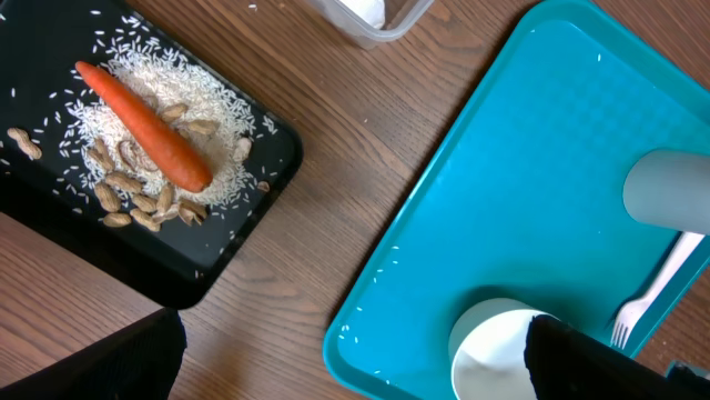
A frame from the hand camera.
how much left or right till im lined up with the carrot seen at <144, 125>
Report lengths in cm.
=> Best guess: 16.4 cm to the left.
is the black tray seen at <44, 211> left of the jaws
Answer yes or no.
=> yes
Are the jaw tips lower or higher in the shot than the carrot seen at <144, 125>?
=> In the shot, the jaw tips appear lower than the carrot seen at <144, 125>.
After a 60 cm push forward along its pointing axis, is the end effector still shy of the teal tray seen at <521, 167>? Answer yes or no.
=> no
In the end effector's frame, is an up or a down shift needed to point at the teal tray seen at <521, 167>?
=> In the tool frame, pointing straight at the teal tray seen at <521, 167> requires the gripper to move down.
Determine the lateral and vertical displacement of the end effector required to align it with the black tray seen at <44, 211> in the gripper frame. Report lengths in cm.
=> The gripper should go 26.2 cm to the left and 6.7 cm down.
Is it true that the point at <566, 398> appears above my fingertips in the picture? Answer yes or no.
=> No.
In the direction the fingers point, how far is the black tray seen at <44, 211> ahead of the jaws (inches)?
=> Close to 7.6 in.
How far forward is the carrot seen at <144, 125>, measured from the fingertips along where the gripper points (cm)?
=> Something like 20.4 cm.
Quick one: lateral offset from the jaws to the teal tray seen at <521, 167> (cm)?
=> 15.5 cm to the right or so.
